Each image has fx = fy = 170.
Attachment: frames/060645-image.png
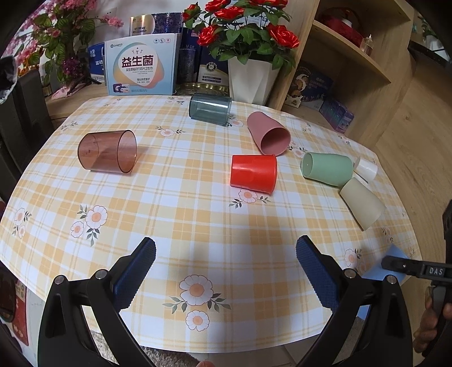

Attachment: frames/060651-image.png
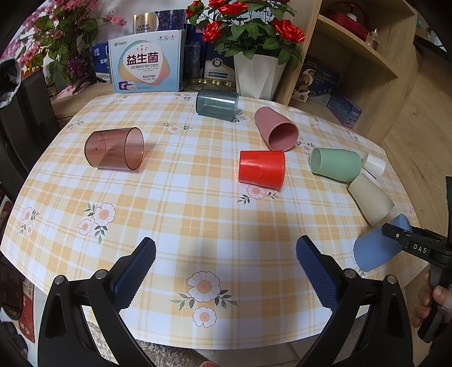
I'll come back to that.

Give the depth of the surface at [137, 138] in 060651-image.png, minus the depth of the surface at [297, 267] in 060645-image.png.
3.8 cm
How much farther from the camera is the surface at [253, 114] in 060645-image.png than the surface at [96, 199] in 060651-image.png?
15.9 cm
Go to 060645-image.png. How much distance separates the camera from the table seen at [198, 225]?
23.2 cm
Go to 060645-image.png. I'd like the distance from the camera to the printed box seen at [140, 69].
44.9 cm
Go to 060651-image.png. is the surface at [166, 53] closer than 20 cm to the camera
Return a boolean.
false
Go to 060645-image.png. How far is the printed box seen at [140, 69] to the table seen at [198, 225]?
57.3 cm
